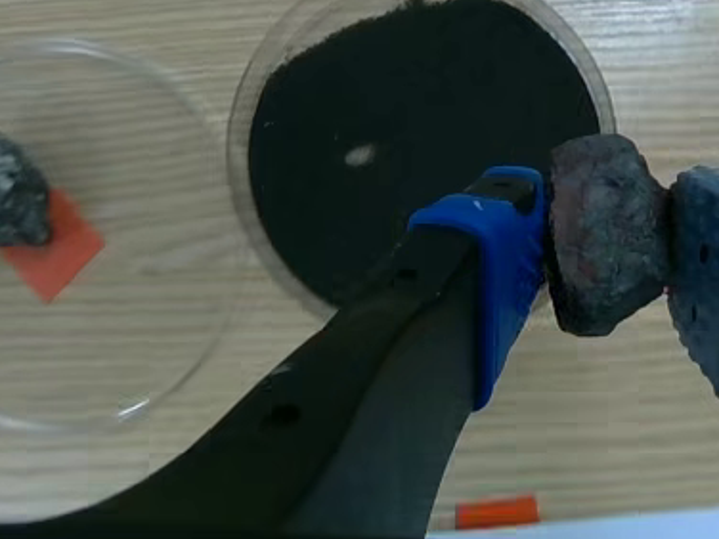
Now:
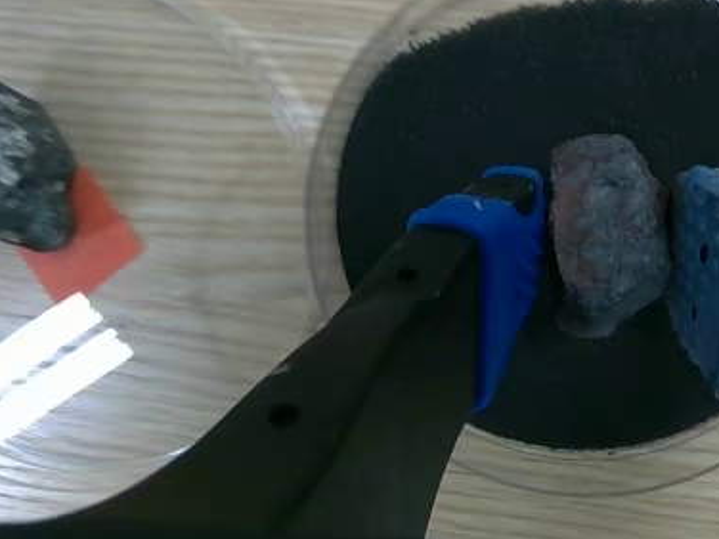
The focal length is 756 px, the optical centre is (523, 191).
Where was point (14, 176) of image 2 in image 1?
[9, 183]
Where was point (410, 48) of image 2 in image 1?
[286, 61]
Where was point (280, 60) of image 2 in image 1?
[195, 85]
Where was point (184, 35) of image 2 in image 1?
[123, 79]
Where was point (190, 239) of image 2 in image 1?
[142, 227]
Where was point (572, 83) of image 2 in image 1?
[403, 65]
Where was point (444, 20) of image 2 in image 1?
[309, 38]
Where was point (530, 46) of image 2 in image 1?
[370, 46]
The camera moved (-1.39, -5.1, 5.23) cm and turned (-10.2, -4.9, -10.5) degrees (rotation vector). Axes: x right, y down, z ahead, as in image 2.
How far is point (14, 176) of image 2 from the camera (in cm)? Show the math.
In image 1: (9, 183)
Lens distortion: too large to triangulate
Depth ≈ 12.4 cm
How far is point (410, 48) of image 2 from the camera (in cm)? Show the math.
In image 1: (286, 61)
Lens distortion: small
With the camera's turn undone = (286, 61) rotated by (10.2, 4.9, 10.5) degrees = (385, -116)
Shift in y = -116 - 48 = -164 px
Pixels from centre = -116 - 191 = -307 px
Depth = (focal length * move down - pixels from centre * move ahead) / shift = (756 * (-5.1) - (-307) * 5.23) / (-164) = (-3855.6 - (-1605.61)) / (-164) = -2249.99 / (-164) = 13.7 cm
